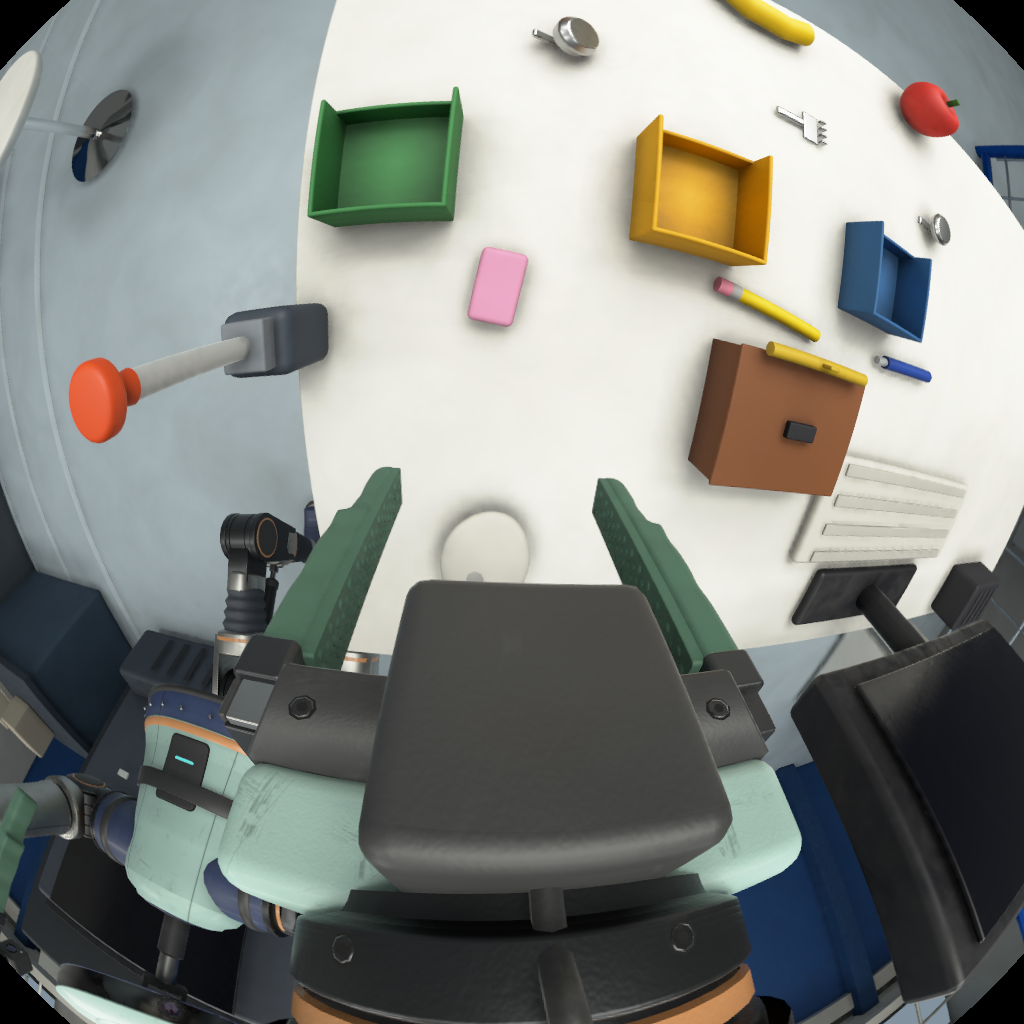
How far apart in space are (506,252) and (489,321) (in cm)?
5.6

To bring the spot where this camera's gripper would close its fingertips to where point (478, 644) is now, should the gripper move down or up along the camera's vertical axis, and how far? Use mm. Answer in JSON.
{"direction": "down", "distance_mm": 23}

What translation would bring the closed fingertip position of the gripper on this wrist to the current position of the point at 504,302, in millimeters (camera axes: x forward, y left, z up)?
(112, 0, 149)

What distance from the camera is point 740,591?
459 mm

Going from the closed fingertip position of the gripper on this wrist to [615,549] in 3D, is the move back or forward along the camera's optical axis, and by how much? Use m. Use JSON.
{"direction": "back", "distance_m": 0.030}

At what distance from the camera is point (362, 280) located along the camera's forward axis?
0.915 ft

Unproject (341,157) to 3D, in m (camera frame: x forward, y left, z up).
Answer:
(0.217, 0.136, 0.283)

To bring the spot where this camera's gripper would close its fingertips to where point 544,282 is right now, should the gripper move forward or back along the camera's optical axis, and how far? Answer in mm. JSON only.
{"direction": "forward", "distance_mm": 120}

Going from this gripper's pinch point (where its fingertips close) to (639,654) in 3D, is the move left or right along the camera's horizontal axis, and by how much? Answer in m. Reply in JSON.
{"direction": "right", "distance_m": 0.019}

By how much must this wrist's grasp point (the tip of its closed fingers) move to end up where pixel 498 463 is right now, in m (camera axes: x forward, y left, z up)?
(0.196, 0.007, 0.035)

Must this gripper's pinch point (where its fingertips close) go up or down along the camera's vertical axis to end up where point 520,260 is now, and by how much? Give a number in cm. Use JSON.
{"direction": "up", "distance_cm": 17.8}

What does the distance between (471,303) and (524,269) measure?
0.158 ft

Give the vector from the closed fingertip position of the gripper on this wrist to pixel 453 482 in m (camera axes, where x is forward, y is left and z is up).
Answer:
(0.203, 0.048, 0.018)

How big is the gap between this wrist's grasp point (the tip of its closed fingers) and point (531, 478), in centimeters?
20.7

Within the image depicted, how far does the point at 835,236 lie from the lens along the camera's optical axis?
249mm

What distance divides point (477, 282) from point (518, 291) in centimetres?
3.2

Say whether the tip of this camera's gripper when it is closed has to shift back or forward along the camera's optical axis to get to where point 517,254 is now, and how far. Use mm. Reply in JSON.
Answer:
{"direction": "forward", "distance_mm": 95}

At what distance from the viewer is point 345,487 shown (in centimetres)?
36.9

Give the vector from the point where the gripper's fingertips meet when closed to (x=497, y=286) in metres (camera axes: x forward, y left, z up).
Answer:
(0.105, 0.005, 0.160)

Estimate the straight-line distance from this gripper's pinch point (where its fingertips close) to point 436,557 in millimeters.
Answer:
260
